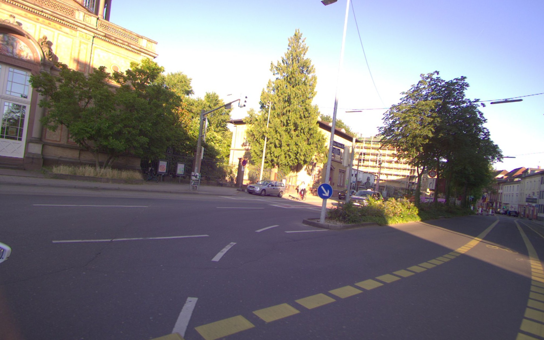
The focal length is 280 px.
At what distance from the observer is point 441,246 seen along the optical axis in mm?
9737

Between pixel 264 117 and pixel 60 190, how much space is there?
24.2 meters

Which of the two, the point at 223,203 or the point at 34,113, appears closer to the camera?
the point at 223,203

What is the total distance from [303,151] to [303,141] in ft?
5.36

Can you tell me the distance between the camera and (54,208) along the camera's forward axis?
740 cm

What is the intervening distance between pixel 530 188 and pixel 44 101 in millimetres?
104786

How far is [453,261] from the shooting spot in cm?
753

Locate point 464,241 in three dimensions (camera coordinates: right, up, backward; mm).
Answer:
(8080, -2605, -11836)

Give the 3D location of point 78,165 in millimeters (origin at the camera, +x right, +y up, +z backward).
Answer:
(-13233, 788, -18952)

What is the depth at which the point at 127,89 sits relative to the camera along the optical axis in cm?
1946

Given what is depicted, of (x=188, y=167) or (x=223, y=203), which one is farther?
(x=188, y=167)

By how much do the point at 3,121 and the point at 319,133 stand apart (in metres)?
28.2

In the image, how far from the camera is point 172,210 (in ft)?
31.7

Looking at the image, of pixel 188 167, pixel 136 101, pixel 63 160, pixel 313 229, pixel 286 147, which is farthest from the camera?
pixel 286 147

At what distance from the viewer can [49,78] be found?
1479 cm

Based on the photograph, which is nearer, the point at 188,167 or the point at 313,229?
the point at 313,229

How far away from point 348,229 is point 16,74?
21090mm

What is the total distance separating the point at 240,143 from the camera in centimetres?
4670

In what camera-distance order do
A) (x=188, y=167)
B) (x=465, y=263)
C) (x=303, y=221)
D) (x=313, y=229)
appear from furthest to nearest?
(x=188, y=167) > (x=303, y=221) > (x=313, y=229) > (x=465, y=263)

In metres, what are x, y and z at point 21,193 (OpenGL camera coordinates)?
(-9.01, -0.53, -10.02)

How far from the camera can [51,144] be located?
18082 mm

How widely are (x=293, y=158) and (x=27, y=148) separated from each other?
2502 cm

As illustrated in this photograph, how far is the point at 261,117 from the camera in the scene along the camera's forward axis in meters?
33.6
